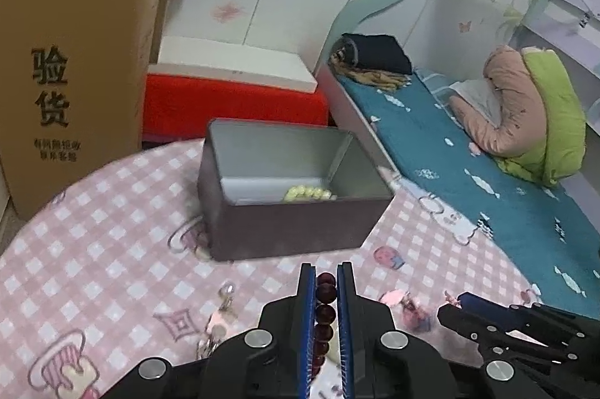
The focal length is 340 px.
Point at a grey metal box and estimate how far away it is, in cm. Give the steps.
Location: (251, 162)
Edge pixels: (289, 124), (301, 253)
Size in pixels = √((301 − 289)² + (253 − 124)²) = 130 px
Physical size ≈ 11.5 cm
Depth = focal length × physical size / size in pixels = 340 × 11.5 / 130 = 30.1 cm
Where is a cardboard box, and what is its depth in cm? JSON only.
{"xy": [70, 13], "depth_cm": 50.4}
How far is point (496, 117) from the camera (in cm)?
142.5
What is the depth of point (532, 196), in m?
1.322
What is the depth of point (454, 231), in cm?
39.8
